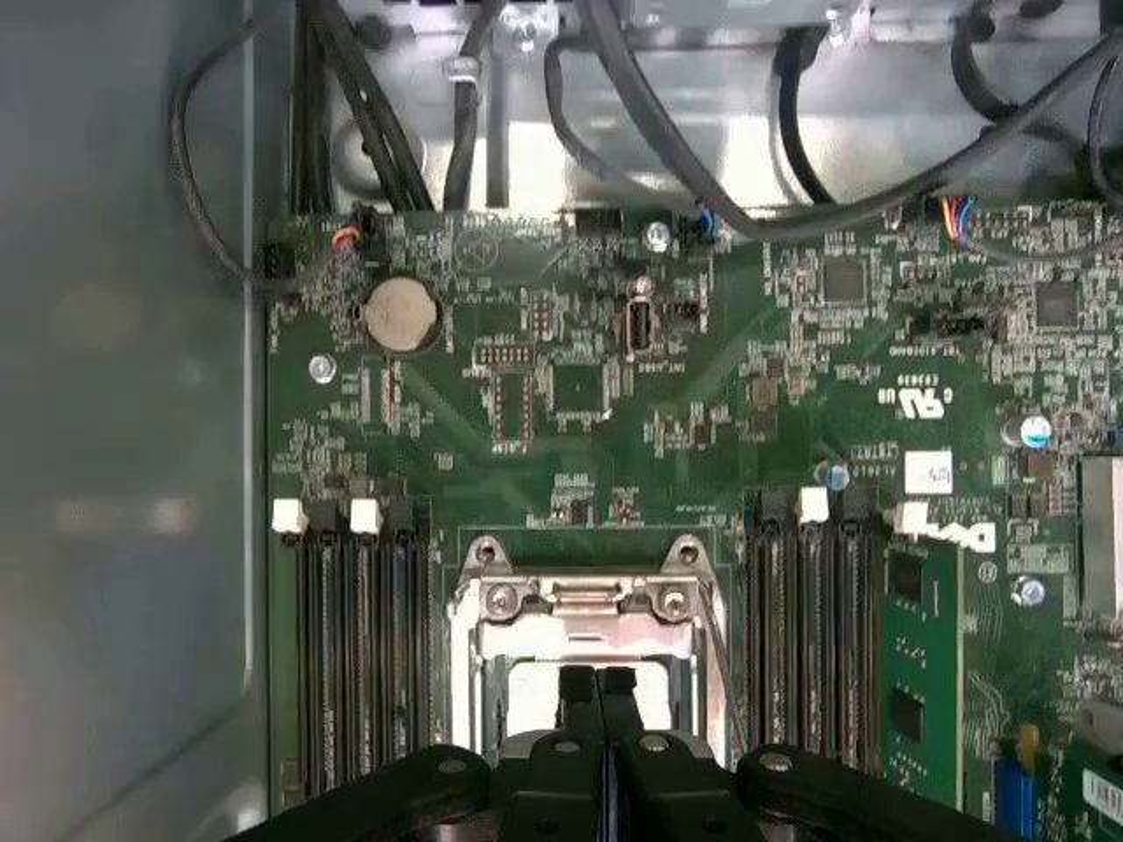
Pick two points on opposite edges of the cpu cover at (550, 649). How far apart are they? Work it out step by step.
Physical span ≈ 7.7 cm
Edge pixels: (448, 649), (727, 649)
Apparent span = 727 − 448 = 279 px
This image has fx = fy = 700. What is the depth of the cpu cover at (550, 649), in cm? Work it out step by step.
Distance from the camera = focal length × physical span ÷ apparent span = 700 × 7.7 ÷ 279 = 19.3 cm
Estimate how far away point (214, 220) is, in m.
0.175
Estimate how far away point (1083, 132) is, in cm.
18.8
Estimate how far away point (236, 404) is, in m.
0.185
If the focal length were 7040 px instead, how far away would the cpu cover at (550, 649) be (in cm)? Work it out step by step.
Distance from the camera = focal length × physical span ÷ apparent span = 7040 × 7.7 ÷ 279 = 194.3 cm
